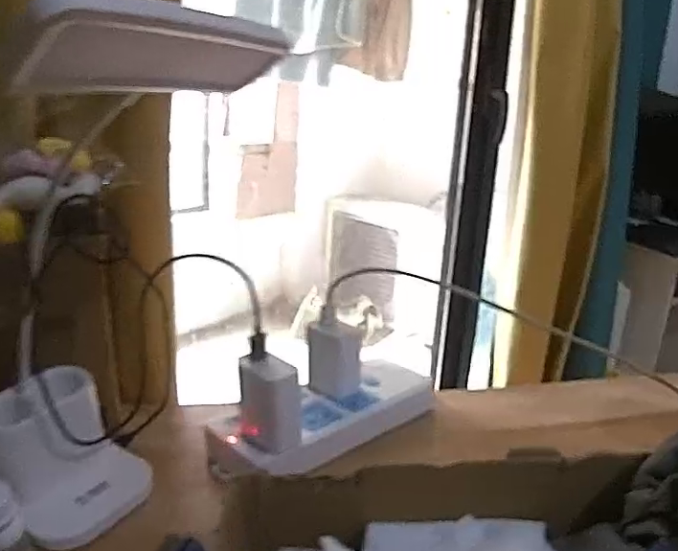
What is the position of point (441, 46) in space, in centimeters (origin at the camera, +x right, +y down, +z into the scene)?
(28.7, -70.6, 167.7)

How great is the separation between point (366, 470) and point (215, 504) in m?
0.133

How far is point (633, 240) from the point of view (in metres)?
1.252

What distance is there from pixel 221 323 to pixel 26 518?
201.6 centimetres

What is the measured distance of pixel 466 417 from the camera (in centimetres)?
48.6

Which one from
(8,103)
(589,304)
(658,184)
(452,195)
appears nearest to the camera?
(8,103)

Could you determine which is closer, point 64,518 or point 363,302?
point 64,518

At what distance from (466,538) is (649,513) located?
0.102 meters

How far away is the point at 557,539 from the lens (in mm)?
308

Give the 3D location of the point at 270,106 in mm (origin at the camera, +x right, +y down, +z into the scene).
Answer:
(-230, -553, 1861)

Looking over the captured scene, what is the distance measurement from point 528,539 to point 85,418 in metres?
0.297

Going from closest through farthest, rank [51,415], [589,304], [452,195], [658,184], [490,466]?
[490,466] → [51,415] → [589,304] → [452,195] → [658,184]

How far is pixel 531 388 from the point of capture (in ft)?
1.754

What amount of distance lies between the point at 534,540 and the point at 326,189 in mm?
1698

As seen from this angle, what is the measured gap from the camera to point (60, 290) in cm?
38.5

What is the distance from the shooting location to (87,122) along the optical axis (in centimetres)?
48.4

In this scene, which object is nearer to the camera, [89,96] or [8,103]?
[8,103]

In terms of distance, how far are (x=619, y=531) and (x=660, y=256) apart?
1.100 m

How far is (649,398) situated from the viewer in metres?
0.516

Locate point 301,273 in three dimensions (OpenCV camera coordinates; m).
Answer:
(-0.139, -0.009, 2.168)

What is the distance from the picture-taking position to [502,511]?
0.994ft

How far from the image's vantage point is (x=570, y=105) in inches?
37.65

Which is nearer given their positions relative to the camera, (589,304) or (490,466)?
(490,466)
